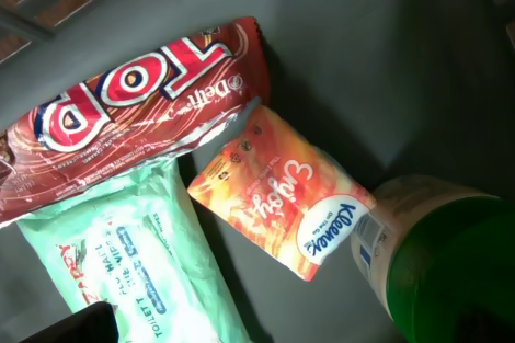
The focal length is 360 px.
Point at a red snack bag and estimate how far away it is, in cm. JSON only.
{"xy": [140, 114], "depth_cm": 15.2}
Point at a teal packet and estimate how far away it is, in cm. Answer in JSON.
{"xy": [116, 239], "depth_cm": 17.1}
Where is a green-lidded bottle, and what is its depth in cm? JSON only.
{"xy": [459, 253], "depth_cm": 11.5}
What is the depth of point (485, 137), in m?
0.182
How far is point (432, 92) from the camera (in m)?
0.177
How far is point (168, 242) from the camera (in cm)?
17.3
